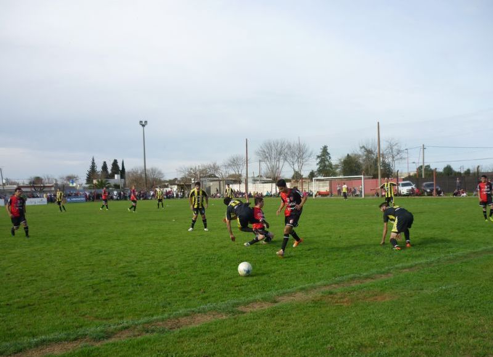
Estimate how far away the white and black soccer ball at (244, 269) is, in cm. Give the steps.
Opposite edges: (237, 268), (252, 268)
True size ~ 29.4 cm
Size in the image = 252 - 237 = 15 px
Focal length ~ 400 px
Distance from the camera = focal length * true size / size in the image = 400 * 29.4 / 15 = 784.0 cm
